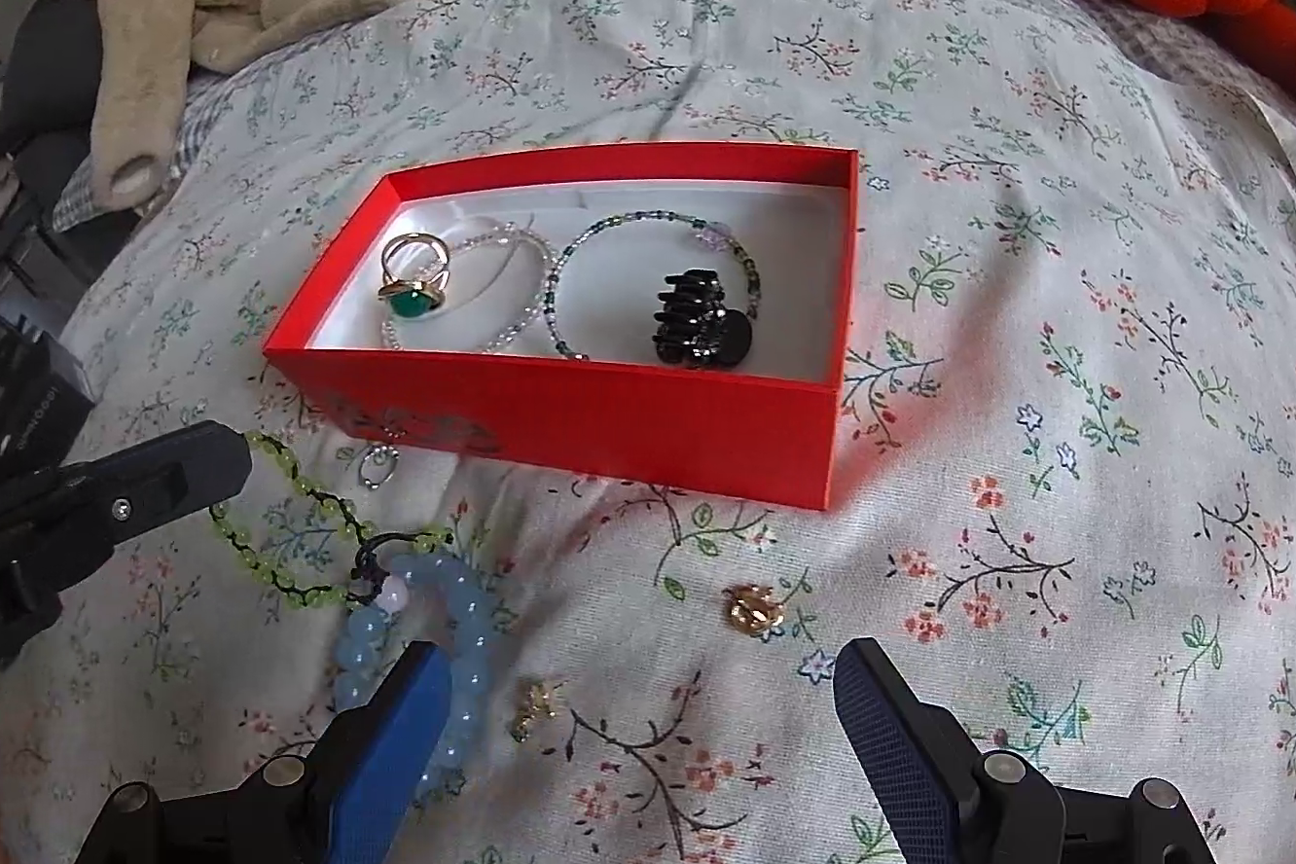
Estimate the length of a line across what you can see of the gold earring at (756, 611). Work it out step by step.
Physical span ≈ 1.6 cm
Opposite edges: (724, 611), (783, 611)
Span in pixels = 783 − 724 = 59 px
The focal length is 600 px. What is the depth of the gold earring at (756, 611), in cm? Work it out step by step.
Distance = focal length × physical span ÷ span in pixels = 600 × 1.6 ÷ 59 = 16.3 cm
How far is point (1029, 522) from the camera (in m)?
0.151
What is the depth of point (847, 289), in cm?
12.4
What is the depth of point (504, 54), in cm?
34.5
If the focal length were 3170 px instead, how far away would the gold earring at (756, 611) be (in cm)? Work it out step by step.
Distance = focal length × physical span ÷ span in pixels = 3170 × 1.6 ÷ 59 = 86.0 cm
